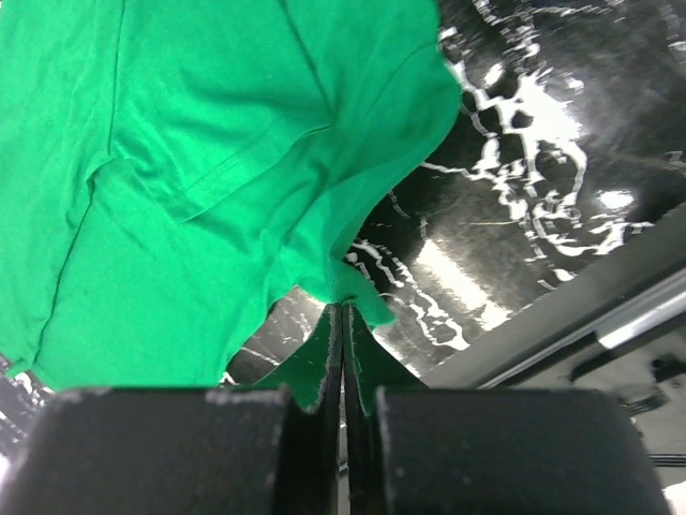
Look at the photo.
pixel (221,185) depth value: 302 millimetres
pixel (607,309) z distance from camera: 270 millimetres
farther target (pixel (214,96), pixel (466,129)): Pixel (214,96)
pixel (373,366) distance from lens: 92 millimetres
